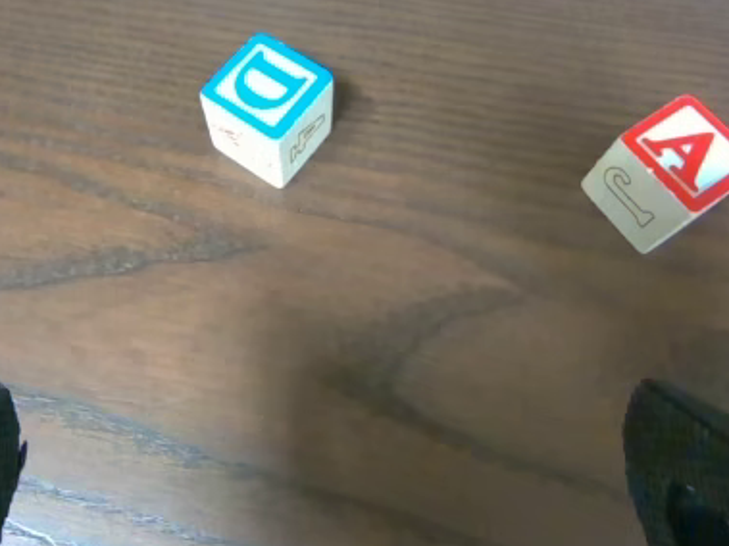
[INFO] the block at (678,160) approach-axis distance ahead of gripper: 9 centimeters.
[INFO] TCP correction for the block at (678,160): Right 10 centimeters, up 1 centimeter.
